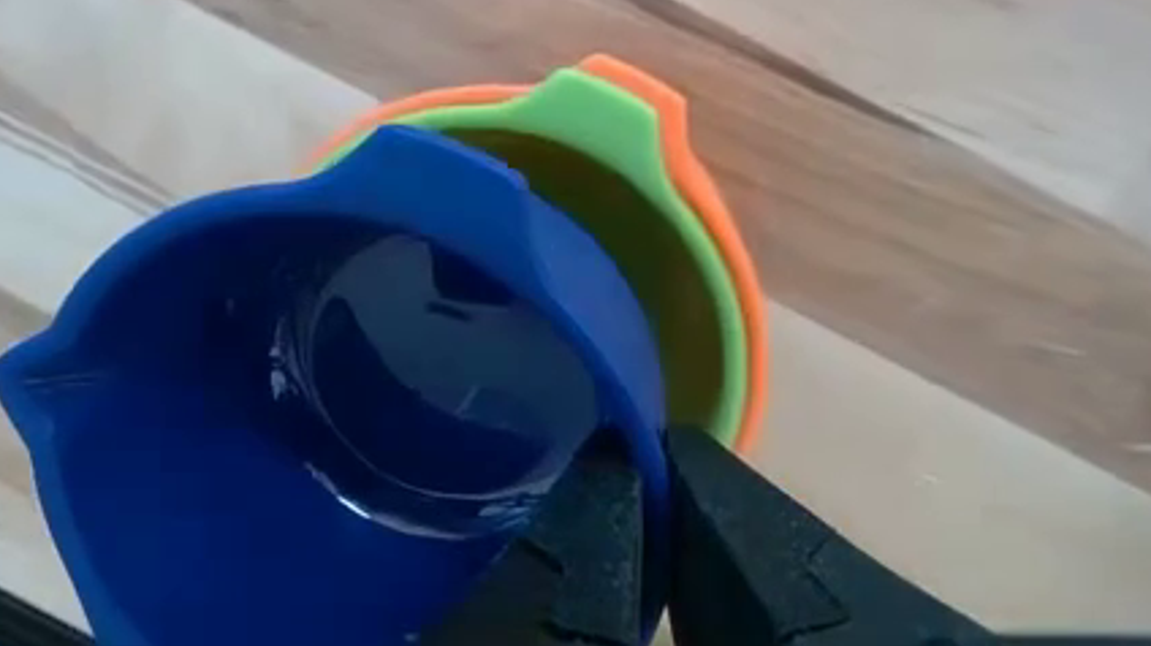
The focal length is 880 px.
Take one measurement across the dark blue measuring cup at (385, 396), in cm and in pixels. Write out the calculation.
True size ≈ 7.6 cm
Edge pixels: (50, 524), (636, 301)
Size in pixels = √((636 - 50)² + (524 - 301)²) = 627 px
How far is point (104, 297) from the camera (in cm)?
10.1
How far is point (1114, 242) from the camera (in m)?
0.171
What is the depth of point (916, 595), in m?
0.066
